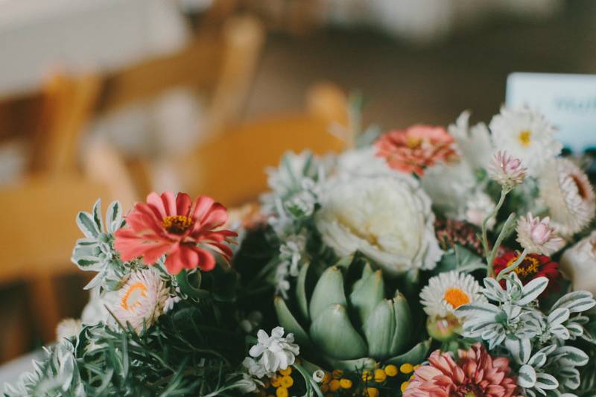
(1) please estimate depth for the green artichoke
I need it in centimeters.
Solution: I'd estimate 55 centimetres.
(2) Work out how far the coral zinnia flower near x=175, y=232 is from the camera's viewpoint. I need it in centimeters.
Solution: I'd estimate 51 centimetres.
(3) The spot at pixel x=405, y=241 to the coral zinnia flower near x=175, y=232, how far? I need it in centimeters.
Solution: Around 16 centimetres, point to point.
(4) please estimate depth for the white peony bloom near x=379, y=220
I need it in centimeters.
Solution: Roughly 60 centimetres.
